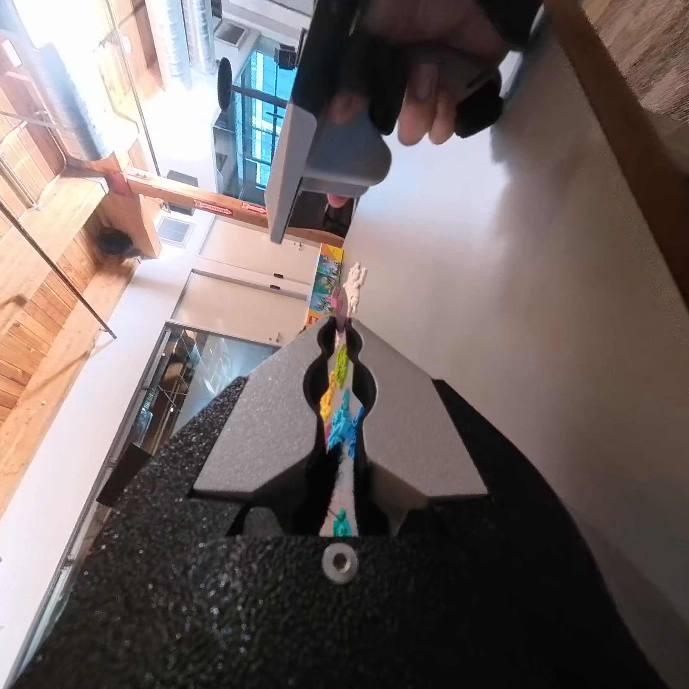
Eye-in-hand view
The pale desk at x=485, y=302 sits 0.16 m from the camera.
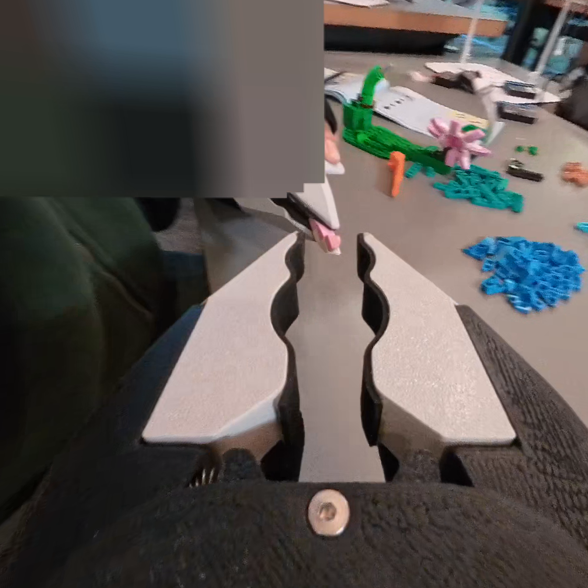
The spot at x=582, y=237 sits 0.29 m from the camera.
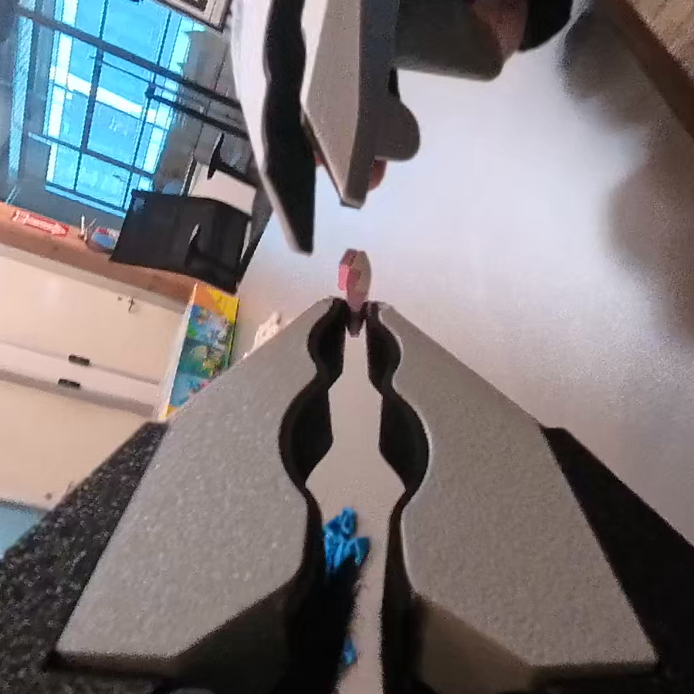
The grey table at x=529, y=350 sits 0.20 m from the camera.
